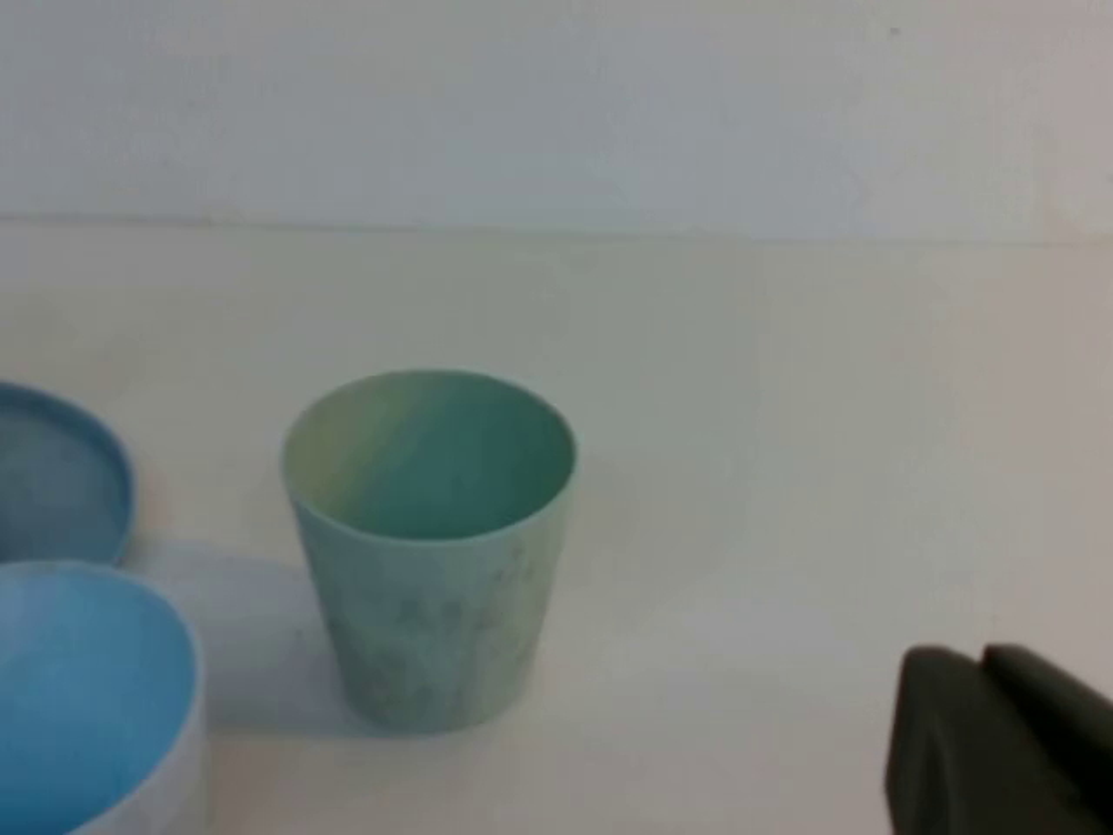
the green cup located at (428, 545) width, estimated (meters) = 0.07
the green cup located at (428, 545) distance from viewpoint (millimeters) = 257
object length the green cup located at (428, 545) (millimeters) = 108
